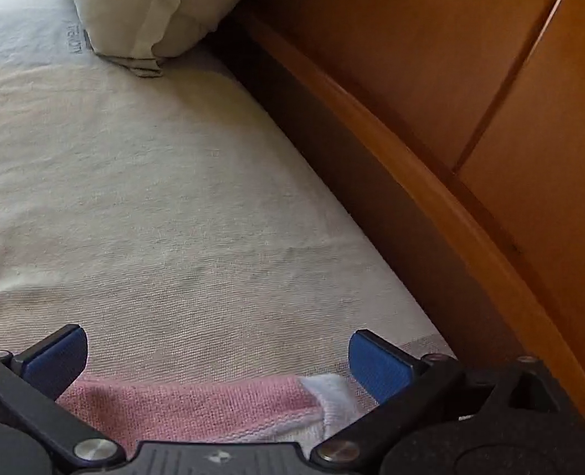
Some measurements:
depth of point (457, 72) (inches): 10.3
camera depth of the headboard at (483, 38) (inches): 9.5
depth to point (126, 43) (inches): 14.9
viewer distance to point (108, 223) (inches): 9.2
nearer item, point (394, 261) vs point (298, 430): point (298, 430)
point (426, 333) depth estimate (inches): 10.3
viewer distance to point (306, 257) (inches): 10.8
